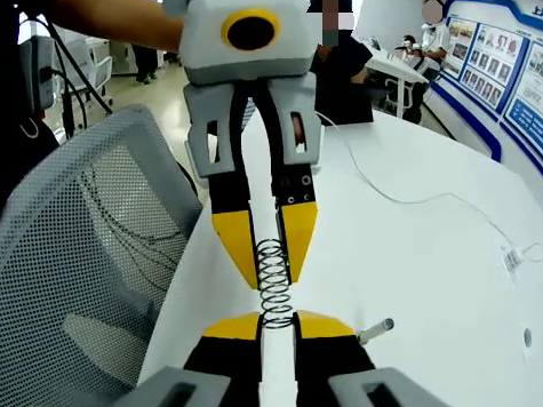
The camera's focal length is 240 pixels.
Distance of the spot at pixel (460, 110) from the lens? [centimeters] Just the number. 249.5
I'm trying to figure out if the spot at pixel (262, 168) or the spot at pixel (367, 133) is closer to the camera. Which? spot at pixel (262, 168)
From where the camera stands, is the spot at pixel (256, 300) or the spot at pixel (396, 22) closer? spot at pixel (256, 300)
Order the spot at pixel (385, 191) and the spot at pixel (383, 82) by distance to the camera: which is closest? spot at pixel (385, 191)
Could you tell me how far apart the spot at pixel (460, 110) and the spot at pixel (256, 300) really are? [centimeters] Just the number. 381.9
how far is it the spot at pixel (385, 191) to the spot at pixel (367, 133)
[centimeters] Just the number. 21.7
